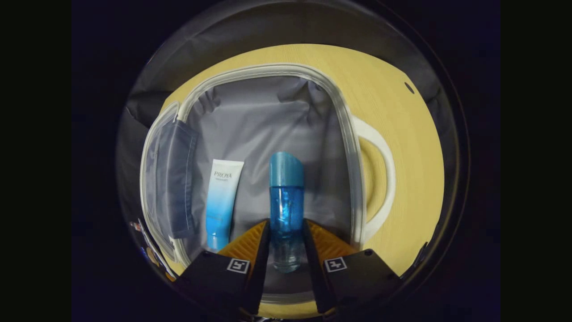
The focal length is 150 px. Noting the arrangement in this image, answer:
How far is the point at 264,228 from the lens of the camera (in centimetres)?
13.6

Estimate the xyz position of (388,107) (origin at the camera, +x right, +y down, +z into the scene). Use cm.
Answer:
(19.3, -13.8, 18.8)

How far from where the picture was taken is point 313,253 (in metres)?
0.09

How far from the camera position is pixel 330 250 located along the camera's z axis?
0.09 metres

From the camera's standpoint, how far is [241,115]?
20.0 centimetres

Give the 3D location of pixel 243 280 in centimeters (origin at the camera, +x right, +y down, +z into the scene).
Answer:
(-2.1, 6.4, 5.6)

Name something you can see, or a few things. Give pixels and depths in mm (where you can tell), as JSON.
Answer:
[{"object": "bottle", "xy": [286, 210], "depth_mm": 141}, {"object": "tube", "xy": [222, 197]}]

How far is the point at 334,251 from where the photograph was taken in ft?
0.29

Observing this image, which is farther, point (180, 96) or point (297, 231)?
point (180, 96)

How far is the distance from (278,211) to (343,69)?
33.4 centimetres

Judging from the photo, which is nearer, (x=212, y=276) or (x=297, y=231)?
(x=212, y=276)

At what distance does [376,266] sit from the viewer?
0.184ft

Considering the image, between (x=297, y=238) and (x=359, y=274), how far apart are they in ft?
0.30

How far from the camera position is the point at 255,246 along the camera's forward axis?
10.2 centimetres

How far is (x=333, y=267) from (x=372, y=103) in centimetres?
27.3

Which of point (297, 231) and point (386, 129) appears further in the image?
point (386, 129)

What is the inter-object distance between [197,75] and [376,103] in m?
0.41

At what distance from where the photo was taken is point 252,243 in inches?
4.14
